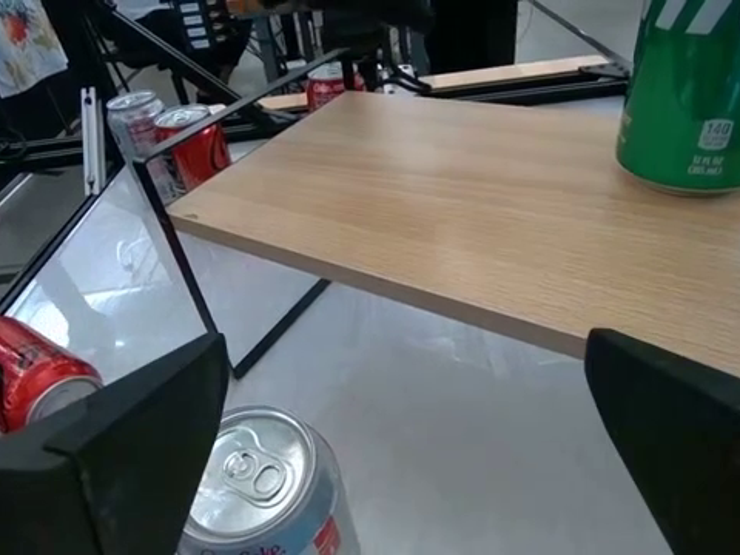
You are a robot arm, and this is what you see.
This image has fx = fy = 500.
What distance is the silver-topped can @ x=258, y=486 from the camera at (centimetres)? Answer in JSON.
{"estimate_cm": 17.3}
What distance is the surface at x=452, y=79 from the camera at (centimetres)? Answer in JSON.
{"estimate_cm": 80.6}
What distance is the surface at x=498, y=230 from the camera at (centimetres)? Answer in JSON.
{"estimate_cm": 23.1}
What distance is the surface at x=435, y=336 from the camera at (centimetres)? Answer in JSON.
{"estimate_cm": 38.6}
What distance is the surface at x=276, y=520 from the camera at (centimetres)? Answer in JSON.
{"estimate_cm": 16.3}
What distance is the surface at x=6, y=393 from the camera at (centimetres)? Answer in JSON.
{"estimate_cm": 30.6}
